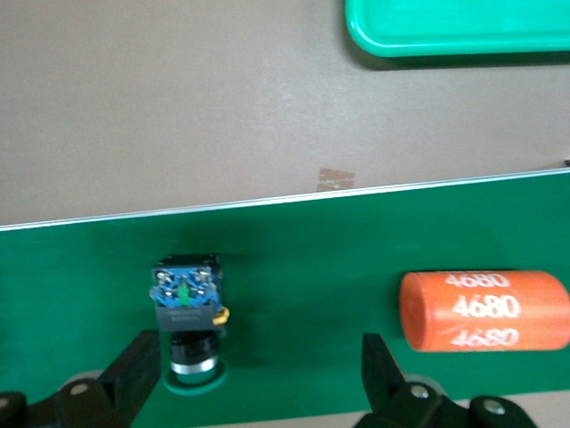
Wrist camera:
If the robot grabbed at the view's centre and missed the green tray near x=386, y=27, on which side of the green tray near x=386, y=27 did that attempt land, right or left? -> left
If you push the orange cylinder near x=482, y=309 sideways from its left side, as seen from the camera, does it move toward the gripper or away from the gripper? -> away from the gripper
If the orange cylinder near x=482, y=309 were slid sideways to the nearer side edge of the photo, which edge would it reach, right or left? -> right
